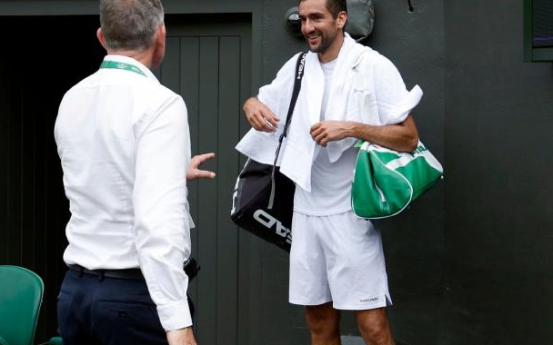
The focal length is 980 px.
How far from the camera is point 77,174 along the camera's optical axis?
3.12 m

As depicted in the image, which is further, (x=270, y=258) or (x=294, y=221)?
(x=270, y=258)

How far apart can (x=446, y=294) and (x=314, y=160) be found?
1.21 m

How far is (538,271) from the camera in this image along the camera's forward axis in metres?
5.00

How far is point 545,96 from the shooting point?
16.2ft

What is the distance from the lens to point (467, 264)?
17.1ft

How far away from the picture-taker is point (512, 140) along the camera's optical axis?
505cm

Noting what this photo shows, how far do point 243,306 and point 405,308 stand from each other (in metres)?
1.11

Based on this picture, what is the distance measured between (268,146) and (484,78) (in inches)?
48.3

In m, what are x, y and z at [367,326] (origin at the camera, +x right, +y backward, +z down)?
(0.43, -4.62, 0.73)

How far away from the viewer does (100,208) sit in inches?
121

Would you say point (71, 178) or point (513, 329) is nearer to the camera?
point (71, 178)

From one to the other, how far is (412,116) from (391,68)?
49 centimetres

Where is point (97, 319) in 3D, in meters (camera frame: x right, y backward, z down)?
(-0.54, -3.02, 0.44)

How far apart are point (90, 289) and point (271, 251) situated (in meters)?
2.59

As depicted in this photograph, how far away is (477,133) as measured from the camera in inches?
202

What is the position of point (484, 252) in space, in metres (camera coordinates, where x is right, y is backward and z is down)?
(1.10, -5.15, 0.43)

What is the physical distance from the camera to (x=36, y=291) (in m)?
4.15

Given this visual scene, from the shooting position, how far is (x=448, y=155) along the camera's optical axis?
17.1 feet

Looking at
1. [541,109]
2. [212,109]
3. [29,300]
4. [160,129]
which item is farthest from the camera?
[212,109]

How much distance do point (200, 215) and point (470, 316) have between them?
5.92ft

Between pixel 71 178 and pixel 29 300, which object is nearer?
pixel 71 178

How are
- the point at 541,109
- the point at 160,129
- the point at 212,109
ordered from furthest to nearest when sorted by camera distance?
the point at 212,109 → the point at 541,109 → the point at 160,129
